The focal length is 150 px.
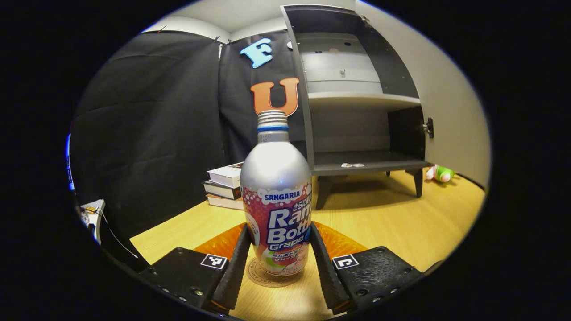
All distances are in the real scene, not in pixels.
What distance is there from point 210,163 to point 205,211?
1.468 ft

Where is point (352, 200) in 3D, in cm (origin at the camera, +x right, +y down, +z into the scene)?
(20.8, 13.4, 38.7)

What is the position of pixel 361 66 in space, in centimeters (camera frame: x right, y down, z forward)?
(34.5, -48.7, 42.8)

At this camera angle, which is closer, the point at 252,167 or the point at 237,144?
the point at 252,167

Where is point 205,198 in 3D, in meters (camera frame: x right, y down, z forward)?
(-0.463, 0.241, 0.721)

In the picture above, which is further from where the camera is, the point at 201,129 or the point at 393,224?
the point at 201,129

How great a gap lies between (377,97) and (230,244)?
1.262 feet

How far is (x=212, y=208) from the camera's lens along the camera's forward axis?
1.320 feet

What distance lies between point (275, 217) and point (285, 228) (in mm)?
14

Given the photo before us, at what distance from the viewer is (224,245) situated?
9.2cm

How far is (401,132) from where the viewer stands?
366 millimetres

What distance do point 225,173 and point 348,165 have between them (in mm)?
344

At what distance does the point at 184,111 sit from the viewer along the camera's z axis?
58.8 cm

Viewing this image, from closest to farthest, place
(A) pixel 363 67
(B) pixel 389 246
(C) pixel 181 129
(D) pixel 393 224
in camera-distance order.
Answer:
1. (B) pixel 389 246
2. (D) pixel 393 224
3. (A) pixel 363 67
4. (C) pixel 181 129

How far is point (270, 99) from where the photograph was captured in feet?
2.373

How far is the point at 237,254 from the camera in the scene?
0.081 meters

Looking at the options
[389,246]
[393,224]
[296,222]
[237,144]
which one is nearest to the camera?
[296,222]

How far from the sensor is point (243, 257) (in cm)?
9.0

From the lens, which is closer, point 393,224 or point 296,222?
point 296,222

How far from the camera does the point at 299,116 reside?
68.0 centimetres

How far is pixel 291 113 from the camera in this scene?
689mm

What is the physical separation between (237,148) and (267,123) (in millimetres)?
788

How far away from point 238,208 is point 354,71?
0.756m
